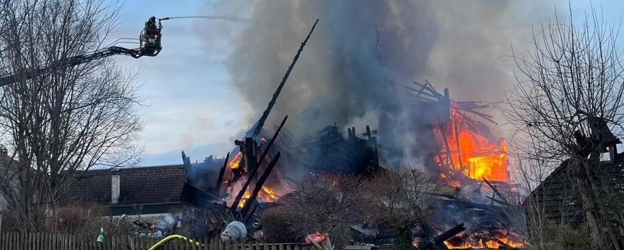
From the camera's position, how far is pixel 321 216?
19609 mm

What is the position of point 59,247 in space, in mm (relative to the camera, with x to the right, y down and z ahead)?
(-4660, 2249, 9898)

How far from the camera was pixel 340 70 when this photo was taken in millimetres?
41625

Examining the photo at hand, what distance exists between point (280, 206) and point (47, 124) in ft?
40.6

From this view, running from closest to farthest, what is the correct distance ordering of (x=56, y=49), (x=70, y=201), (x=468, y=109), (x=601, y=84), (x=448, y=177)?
(x=601, y=84) → (x=56, y=49) → (x=70, y=201) → (x=448, y=177) → (x=468, y=109)

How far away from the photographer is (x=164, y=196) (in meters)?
32.9

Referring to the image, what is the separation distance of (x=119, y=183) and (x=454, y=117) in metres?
22.6

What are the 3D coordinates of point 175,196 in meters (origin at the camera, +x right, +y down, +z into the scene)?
(-8.30, 4.36, 32.53)

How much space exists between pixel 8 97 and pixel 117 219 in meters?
10.4

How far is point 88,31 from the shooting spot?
41.4 feet

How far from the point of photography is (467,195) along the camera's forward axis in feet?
87.9

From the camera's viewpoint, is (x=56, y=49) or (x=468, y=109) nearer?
(x=56, y=49)

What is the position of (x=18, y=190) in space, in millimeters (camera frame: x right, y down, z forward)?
(-6553, 1459, 11977)

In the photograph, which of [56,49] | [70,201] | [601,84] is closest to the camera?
[601,84]

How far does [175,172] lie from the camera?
34844mm

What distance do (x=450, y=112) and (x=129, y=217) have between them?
73.6 feet

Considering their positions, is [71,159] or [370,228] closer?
[71,159]

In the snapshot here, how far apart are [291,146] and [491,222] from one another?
619 inches

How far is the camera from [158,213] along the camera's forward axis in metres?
31.8

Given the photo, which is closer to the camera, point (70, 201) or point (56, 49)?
point (56, 49)

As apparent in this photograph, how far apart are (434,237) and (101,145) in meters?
13.3

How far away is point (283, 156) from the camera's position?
112 ft

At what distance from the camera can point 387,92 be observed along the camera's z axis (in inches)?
1563
